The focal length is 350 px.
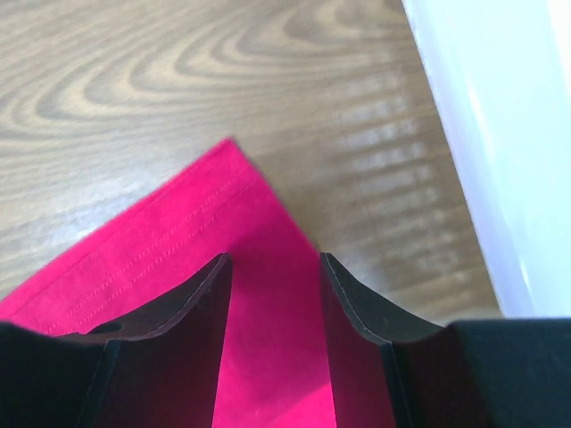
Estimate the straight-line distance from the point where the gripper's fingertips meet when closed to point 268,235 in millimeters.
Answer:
13

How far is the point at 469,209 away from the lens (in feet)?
0.511

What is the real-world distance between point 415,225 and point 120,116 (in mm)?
135

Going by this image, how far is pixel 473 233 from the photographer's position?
0.158 m

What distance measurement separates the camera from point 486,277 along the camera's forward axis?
162mm

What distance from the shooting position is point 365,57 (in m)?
0.144

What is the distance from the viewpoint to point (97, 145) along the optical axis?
5.80 inches

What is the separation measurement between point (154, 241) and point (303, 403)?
4.17 inches

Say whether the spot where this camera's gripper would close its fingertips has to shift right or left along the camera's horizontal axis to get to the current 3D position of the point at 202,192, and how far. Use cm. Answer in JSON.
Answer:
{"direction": "left", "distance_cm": 3.1}

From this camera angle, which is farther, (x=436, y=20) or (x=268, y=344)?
(x=268, y=344)

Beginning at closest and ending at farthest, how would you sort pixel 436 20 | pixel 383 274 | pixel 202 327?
pixel 202 327
pixel 436 20
pixel 383 274

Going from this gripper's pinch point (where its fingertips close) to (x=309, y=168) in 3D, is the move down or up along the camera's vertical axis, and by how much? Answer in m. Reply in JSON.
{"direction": "up", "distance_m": 0.040}

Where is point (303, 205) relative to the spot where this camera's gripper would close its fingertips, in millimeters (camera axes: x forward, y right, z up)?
(5, 13, 24)

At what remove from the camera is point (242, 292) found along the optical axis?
0.526ft

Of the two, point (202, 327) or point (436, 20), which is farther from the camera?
point (436, 20)

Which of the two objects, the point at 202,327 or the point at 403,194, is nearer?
the point at 202,327

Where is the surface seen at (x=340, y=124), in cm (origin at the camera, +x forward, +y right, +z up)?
(14.8, 2.2, 3.9)

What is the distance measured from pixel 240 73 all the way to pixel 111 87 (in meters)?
0.054

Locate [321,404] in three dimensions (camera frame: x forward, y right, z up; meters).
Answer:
(0.171, 0.017, -0.093)

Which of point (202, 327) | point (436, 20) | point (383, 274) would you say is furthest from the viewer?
point (383, 274)

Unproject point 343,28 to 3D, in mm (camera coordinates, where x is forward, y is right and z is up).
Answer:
(141, 22, 76)

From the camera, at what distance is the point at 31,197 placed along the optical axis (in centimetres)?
15.1

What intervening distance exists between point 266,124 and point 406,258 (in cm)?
8.6

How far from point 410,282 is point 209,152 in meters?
0.108

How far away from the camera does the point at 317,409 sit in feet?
0.562

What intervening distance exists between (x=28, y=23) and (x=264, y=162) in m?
0.109

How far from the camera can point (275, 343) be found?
0.165 meters
